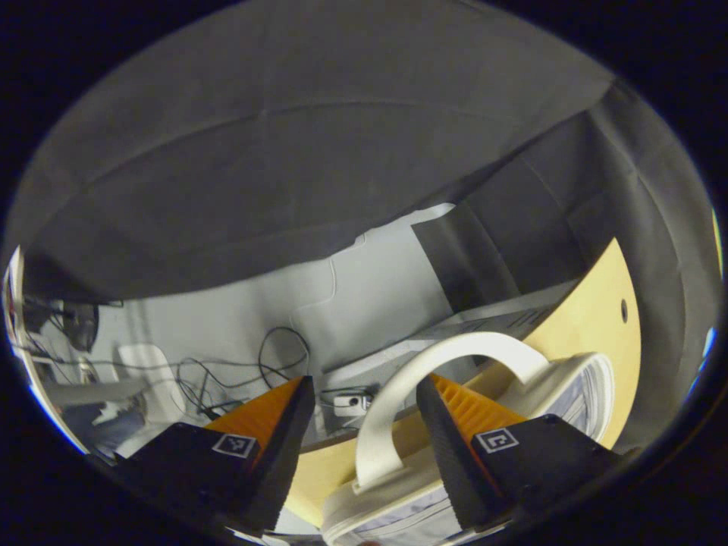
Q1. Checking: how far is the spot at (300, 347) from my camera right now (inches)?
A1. about 34.6 inches

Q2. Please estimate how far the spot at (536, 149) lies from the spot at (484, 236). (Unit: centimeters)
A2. about 58.3 centimeters

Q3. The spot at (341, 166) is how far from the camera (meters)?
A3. about 0.523 meters

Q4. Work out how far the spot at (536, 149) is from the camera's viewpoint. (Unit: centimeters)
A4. about 66.9 centimeters

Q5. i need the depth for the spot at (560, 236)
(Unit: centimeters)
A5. about 74.3 centimeters

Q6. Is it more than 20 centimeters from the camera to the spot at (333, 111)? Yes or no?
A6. yes

